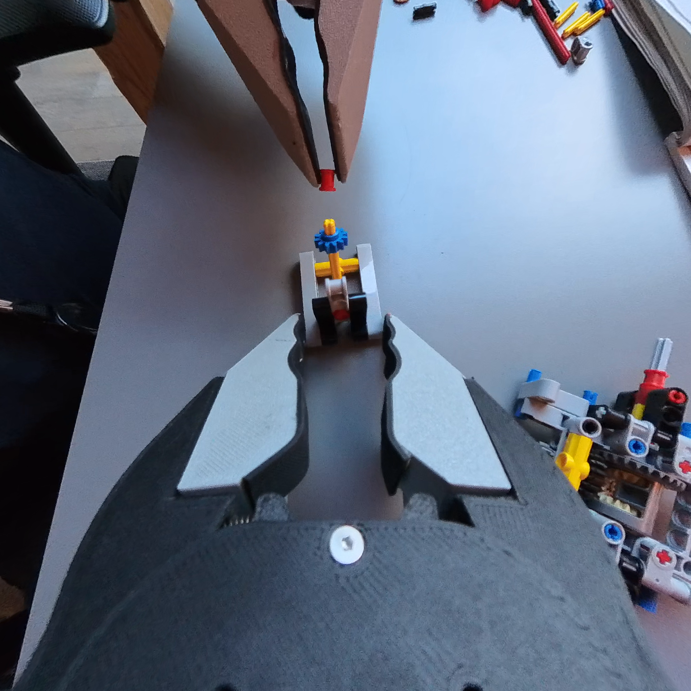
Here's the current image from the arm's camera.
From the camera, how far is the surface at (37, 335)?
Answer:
roughly 18.9 centimeters
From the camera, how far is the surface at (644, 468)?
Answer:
roughly 10.7 centimeters
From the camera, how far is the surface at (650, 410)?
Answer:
roughly 11.5 centimeters
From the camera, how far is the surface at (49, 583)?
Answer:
roughly 13.5 centimeters
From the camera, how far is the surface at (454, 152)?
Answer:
roughly 18.1 centimeters
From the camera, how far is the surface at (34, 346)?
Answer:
roughly 18.8 centimeters
